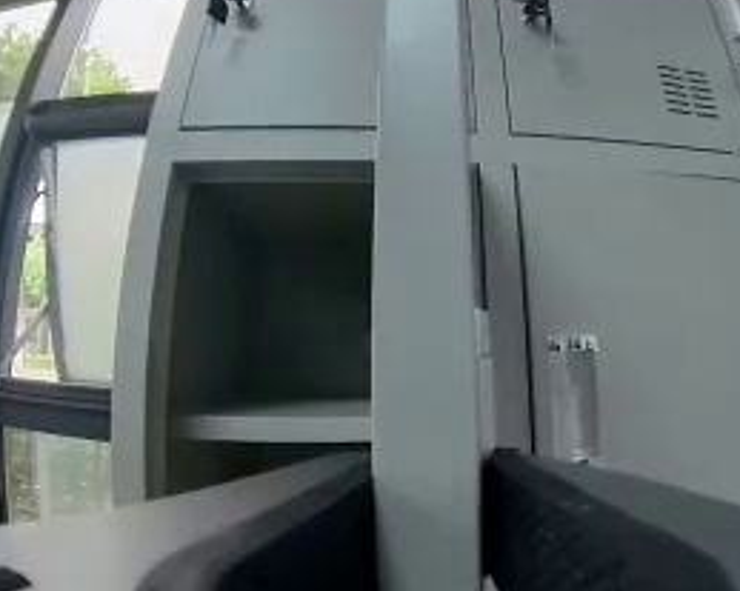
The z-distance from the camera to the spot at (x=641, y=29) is 0.35 metres.
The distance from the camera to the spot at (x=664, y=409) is 0.30 metres.
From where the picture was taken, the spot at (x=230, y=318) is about 0.50 metres away.
